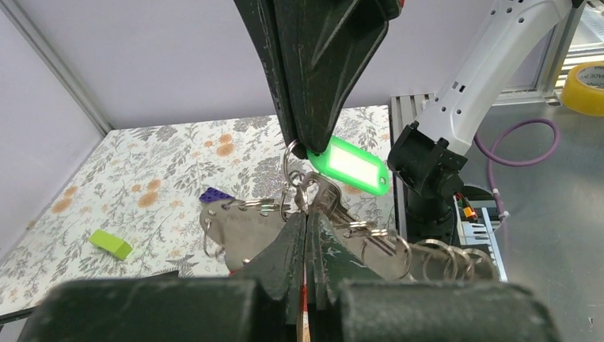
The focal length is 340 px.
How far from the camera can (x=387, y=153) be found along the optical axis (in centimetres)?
62.5

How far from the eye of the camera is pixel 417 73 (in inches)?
27.48

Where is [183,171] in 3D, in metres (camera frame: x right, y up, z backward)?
(-0.245, -0.001, -0.713)

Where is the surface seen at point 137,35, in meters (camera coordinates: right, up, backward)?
(-0.342, 0.282, -0.722)

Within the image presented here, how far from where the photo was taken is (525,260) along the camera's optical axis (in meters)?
0.43

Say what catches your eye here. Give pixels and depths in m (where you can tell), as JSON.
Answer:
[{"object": "keyring", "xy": [298, 184]}, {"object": "purple block", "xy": [215, 195]}, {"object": "green tag", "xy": [349, 165], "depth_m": 0.161}]

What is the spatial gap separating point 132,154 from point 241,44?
1.174 ft

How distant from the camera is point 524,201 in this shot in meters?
0.49

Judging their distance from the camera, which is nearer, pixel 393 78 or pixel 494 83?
pixel 494 83

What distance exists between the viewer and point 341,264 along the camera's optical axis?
8.8 cm

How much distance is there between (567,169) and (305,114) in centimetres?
56.1

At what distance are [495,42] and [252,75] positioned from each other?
51.0 centimetres

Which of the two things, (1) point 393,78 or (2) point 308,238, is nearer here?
(2) point 308,238

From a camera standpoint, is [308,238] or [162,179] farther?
[162,179]

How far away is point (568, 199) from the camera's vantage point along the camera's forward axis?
0.48 metres

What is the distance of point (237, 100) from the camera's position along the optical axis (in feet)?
2.65

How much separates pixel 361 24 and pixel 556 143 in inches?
20.77

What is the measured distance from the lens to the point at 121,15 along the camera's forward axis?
0.69 meters
